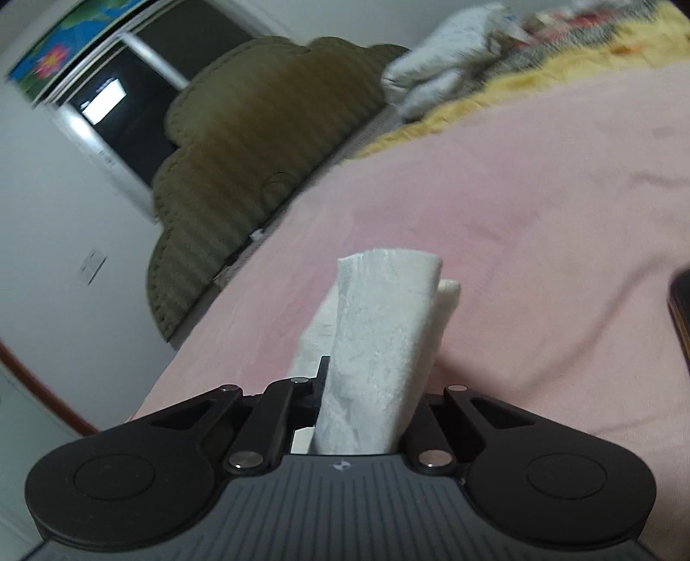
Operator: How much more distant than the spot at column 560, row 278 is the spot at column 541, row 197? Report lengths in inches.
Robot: approx. 1.3 inches
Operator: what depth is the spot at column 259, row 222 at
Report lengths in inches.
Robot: approx. 52.6 inches
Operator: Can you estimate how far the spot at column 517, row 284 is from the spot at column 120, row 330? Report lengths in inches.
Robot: approx. 61.5 inches
